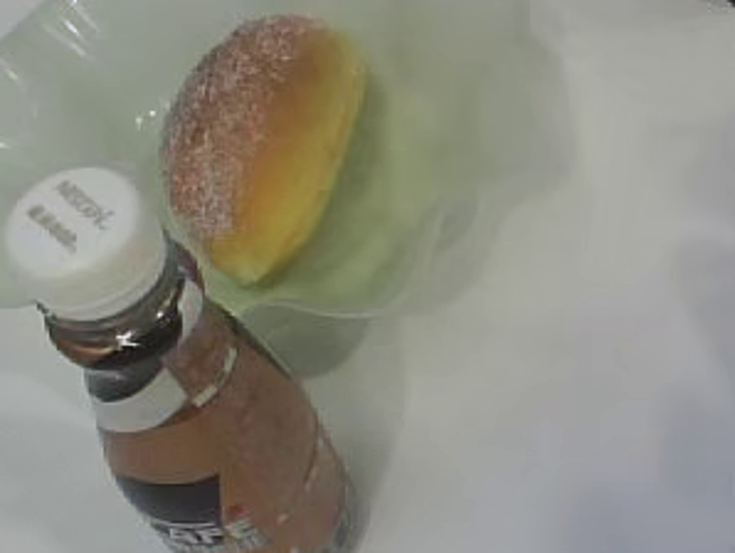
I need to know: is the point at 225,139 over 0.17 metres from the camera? yep
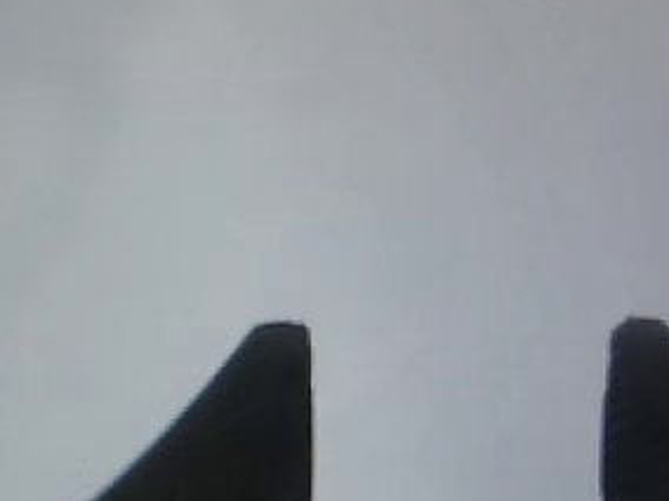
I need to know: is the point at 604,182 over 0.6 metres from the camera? nope
